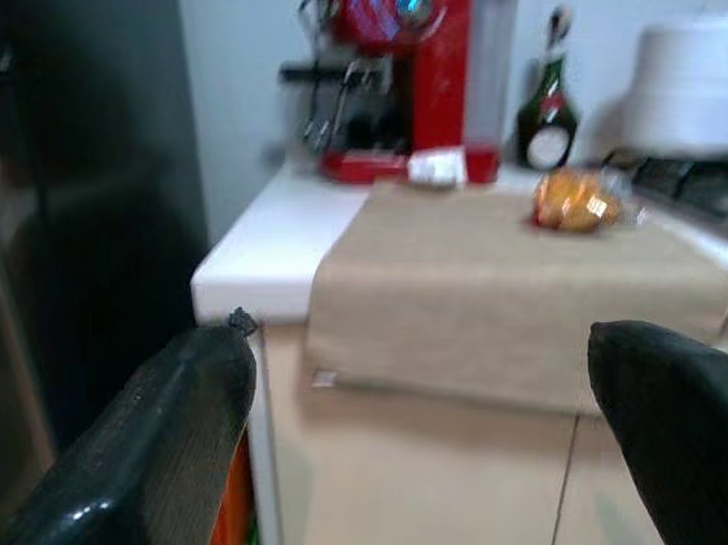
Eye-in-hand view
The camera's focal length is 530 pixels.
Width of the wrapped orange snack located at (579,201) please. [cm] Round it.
Probably around 8 cm.
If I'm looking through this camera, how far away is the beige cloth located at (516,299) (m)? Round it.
Roughly 0.41 m from the viewpoint.
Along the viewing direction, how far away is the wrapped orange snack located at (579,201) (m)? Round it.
Looks like 0.49 m.
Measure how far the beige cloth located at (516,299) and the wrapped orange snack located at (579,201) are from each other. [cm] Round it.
roughly 14 cm
